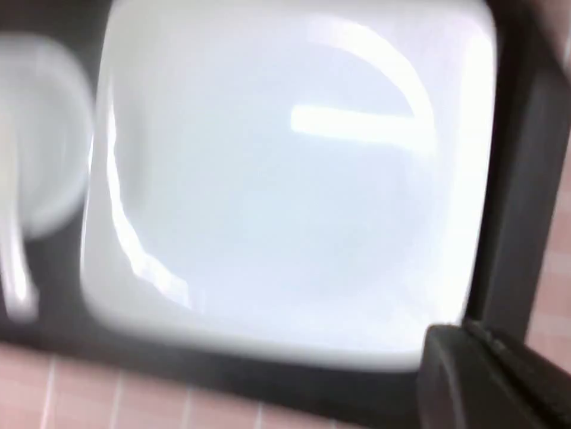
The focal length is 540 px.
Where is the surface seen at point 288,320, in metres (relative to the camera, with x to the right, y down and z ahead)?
(0.002, 0.068, 0.348)

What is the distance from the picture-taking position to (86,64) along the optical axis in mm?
359

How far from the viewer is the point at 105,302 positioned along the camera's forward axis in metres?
0.341

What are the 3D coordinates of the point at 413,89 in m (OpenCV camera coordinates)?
(0.080, -0.078, 0.344)

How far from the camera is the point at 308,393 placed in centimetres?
35.3

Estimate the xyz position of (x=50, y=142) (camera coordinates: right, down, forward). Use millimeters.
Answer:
(-158, -48, 358)

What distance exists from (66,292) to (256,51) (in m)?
0.205

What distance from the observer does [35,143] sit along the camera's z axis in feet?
1.182

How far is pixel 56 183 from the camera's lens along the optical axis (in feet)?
1.167

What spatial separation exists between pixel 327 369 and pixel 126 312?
0.136 meters

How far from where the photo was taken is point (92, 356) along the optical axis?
36.1cm

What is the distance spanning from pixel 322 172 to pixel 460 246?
97 mm

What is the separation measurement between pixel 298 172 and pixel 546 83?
159 millimetres

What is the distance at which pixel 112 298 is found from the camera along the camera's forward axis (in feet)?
1.126

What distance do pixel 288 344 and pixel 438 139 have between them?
0.160 meters

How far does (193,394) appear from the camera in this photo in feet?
1.177

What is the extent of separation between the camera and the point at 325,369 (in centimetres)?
35.2

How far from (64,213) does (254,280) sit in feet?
0.440
